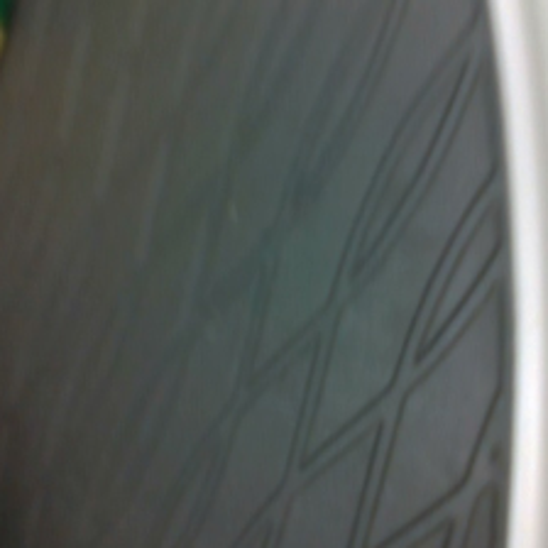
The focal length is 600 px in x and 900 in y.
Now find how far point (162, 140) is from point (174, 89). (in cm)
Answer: 0.5 cm
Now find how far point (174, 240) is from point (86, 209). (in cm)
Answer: 1.6 cm
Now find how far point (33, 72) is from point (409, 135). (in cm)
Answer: 6.0 cm
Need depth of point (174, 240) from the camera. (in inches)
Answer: 3.3 in
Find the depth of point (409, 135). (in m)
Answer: 0.070 m
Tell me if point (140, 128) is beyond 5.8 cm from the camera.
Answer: yes
